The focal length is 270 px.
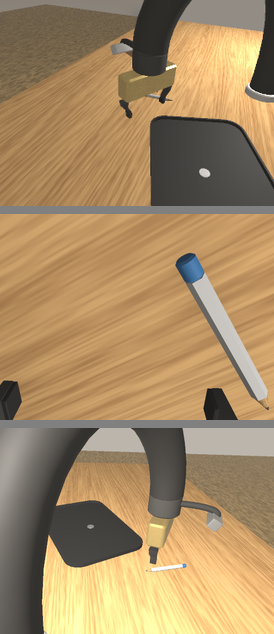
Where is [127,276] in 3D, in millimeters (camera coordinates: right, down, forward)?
(-4, -18, 117)

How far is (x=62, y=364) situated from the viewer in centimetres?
13.9

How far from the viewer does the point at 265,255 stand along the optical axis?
0.376ft

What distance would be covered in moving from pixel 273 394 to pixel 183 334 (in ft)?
0.214

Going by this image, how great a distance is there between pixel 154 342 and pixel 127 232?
54 mm

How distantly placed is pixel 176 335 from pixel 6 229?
0.087 metres

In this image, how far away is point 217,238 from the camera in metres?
0.111

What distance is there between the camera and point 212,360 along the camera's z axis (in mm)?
139

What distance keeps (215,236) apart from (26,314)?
0.295ft

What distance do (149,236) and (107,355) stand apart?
6.1 centimetres

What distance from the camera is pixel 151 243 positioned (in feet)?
0.365

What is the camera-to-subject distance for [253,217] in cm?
10.7

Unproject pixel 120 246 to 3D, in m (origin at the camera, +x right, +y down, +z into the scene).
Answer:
(-0.007, -0.029, 0.111)

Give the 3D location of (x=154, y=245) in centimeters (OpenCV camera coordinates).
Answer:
(0.7, -2.9, 11.2)

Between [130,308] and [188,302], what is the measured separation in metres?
0.027

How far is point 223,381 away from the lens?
14.6 cm

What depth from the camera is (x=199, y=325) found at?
0.425 ft

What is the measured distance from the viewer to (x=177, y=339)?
13.3cm
